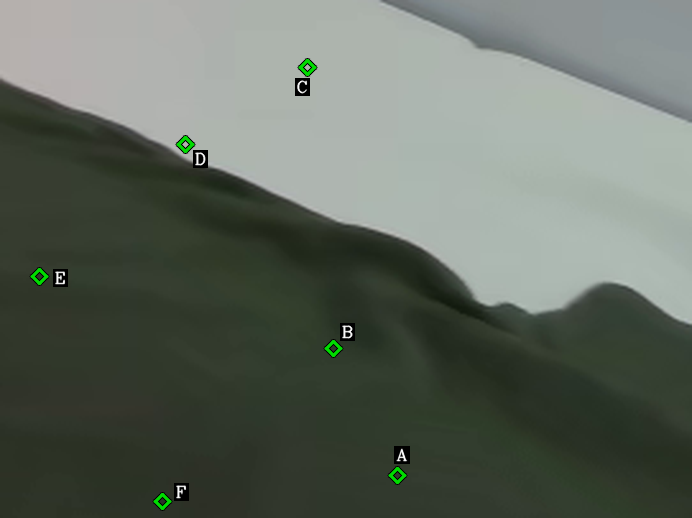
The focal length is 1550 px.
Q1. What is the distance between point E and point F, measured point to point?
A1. 13.6cm

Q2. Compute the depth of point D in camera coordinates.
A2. 71.0cm

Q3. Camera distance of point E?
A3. 56.1cm

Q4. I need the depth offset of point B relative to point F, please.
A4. 10.5cm

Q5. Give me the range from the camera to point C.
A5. 86.1cm

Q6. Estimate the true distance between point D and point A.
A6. 26.5cm

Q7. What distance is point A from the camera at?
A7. 49.2cm

